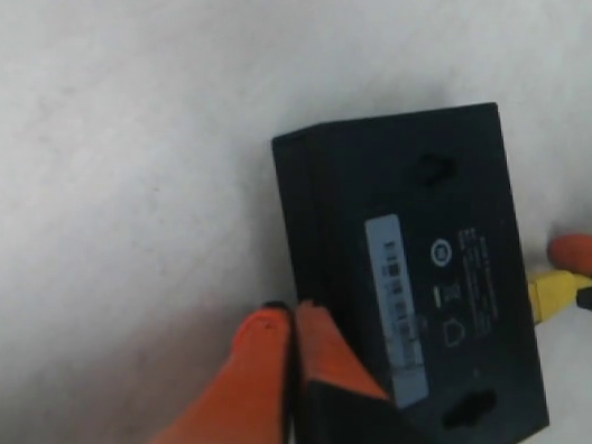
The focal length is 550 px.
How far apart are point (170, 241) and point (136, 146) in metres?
0.021

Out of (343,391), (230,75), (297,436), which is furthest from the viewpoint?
(230,75)

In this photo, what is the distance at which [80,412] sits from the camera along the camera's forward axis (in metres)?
0.105

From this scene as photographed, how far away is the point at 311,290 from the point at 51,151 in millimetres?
61

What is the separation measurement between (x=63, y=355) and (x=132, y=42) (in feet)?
0.206

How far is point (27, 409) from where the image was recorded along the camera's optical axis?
3.93 inches

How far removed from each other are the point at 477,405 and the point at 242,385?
65mm

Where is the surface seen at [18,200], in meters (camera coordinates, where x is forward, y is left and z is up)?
(0.100, 0.050, 0.004)

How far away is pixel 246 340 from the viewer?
0.097m

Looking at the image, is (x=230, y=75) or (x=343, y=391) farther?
(x=230, y=75)

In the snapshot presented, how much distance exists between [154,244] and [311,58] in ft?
0.199

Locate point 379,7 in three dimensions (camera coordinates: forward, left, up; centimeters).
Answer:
(15.0, -2.3, 5.9)

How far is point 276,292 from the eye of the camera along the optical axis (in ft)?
0.419

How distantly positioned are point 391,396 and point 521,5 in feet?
0.473

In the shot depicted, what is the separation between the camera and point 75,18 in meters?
0.106

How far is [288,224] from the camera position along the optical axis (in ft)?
0.421

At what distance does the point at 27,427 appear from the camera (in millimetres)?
100

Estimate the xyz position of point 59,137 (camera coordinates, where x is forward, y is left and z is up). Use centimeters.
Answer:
(10.4, 4.5, 1.6)

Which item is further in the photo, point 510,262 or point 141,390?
point 510,262

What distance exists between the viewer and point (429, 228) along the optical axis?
120 mm

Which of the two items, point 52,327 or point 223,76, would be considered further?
point 223,76

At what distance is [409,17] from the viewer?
0.156 meters

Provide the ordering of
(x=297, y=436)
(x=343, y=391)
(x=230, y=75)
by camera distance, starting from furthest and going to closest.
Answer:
(x=230, y=75) → (x=297, y=436) → (x=343, y=391)
